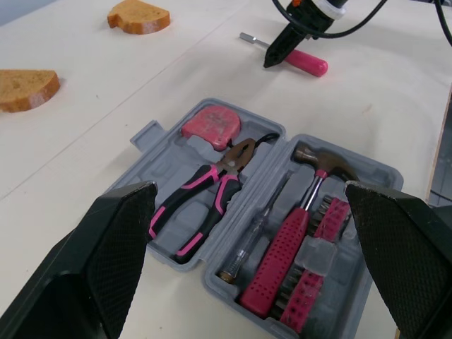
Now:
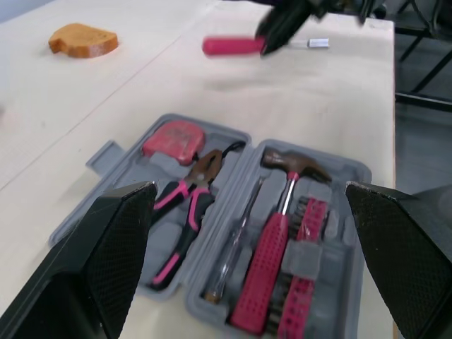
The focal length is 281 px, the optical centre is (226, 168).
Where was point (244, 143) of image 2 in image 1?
[278, 135]
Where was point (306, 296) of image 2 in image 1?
[314, 290]
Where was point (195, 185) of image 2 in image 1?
[225, 171]
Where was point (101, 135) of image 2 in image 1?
[146, 113]
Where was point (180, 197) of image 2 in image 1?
[210, 180]
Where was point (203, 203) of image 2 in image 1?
[230, 189]
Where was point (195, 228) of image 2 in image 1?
[220, 211]
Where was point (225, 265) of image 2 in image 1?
[243, 250]
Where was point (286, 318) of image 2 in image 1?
[291, 307]
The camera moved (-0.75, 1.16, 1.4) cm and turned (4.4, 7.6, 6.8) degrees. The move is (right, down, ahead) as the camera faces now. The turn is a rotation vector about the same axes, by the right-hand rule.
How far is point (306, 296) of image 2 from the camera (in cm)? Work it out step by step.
In image 1: (314, 290)
Lens distortion: small
With the camera's turn undone = (314, 290) rotated by (-4.4, -7.6, -6.8) degrees = (292, 302)
Parallax in x = 292 − 306 = -14 px
Pixels from centre = 292 − 226 = 66 px
Depth = (focal length × move right − pixels from centre × move ahead) ÷ parallax = (281 × (-0.75) − 66 × 1.4) ÷ (-14) = (-210.75 − 92.4) ÷ (-14) = -303.15 ÷ (-14) = 21.7 cm
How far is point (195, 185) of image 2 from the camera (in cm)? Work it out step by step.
In image 1: (225, 171)
Lens distortion: small
With the camera's turn undone = (225, 171) rotated by (-4.4, -7.6, -6.8) degrees = (189, 195)
Parallax in y = 195 − 185 = 10 px
Pixels from centre = 195 − 168 = 27 px
Depth = (focal length × move down − pixels from centre × move ahead) ÷ parallax = (281 × 1.16 − 27 × 1.4) ÷ 10 = (325.96 − 37.8) ÷ 10 = 288.16 ÷ 10 = 28.8 cm
